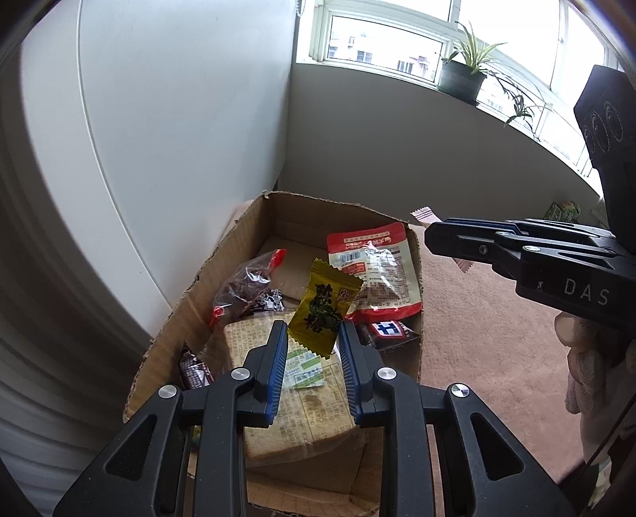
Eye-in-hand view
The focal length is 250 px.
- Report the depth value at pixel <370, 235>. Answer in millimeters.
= 231
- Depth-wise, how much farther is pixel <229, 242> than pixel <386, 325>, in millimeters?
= 34
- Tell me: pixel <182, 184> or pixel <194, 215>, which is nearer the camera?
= pixel <182, 184>
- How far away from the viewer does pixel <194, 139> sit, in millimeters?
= 185
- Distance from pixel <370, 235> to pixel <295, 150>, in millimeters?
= 544
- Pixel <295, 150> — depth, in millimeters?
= 665
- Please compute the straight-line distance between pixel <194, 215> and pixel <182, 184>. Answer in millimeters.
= 43
